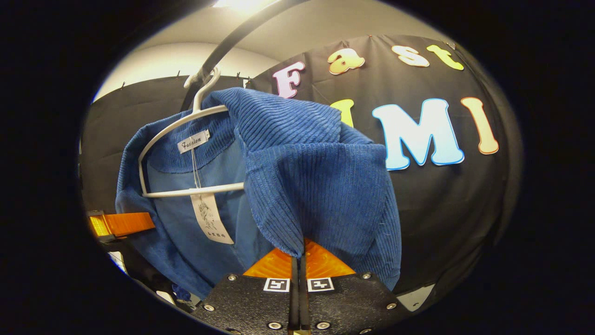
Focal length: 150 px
### How far does the surface at 326,163 lie from the point of view of this shot? Give it in centimetres. Format: JSON
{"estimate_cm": 11.1}

### Estimate the camera's range to the paper tag near 211,218. Give it in centimetres. Format: JSON
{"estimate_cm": 15.8}

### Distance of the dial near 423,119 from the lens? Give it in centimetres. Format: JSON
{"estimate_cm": null}

### Would the surface at 255,190 be more than 20 cm from the camera in this shot? Format: JSON
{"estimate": false}

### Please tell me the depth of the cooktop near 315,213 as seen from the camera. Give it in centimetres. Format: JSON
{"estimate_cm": null}

